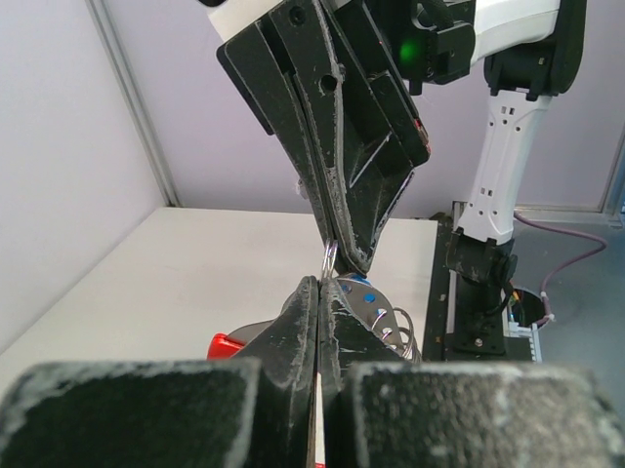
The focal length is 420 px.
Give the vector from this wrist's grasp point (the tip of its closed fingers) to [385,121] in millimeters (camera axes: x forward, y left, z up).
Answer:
(53, -33, 73)

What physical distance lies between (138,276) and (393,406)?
0.913 metres

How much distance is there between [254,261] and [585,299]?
0.587 meters

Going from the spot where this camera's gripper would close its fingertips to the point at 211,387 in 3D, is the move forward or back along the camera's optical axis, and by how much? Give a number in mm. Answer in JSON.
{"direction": "back", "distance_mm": 116}

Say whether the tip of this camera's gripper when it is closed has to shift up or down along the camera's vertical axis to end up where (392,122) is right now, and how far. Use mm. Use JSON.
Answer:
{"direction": "up", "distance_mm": 73}

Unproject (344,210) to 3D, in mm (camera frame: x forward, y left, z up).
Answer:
(171, -13, 10)

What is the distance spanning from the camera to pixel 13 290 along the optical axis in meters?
0.758

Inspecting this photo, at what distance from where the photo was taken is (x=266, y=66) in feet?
0.616

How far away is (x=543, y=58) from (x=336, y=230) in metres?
0.416

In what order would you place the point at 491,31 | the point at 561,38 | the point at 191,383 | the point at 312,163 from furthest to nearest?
the point at 561,38 > the point at 491,31 > the point at 312,163 > the point at 191,383

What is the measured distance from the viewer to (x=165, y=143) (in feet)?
3.459

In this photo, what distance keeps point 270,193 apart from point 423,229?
1.288 ft

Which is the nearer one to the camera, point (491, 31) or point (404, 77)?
point (404, 77)

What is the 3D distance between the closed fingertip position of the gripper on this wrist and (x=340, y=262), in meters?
0.021

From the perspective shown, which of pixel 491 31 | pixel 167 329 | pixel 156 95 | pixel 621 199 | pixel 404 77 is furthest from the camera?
pixel 156 95

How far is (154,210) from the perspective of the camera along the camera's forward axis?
109.8cm

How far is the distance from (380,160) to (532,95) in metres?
0.364

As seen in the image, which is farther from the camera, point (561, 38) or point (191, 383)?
point (561, 38)

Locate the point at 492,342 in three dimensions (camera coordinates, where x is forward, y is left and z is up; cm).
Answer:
(59.7, -26.1, -15.8)

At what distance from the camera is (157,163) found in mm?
1075

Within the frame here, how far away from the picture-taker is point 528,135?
1.653ft

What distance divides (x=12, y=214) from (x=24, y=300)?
0.161 metres

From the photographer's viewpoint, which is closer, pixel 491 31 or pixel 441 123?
pixel 491 31

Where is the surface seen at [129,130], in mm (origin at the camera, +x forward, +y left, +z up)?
(999, 431, 245)

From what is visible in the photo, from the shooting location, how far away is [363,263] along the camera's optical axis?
0.171m

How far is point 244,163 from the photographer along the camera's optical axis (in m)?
1.017

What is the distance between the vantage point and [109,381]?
3.4 centimetres
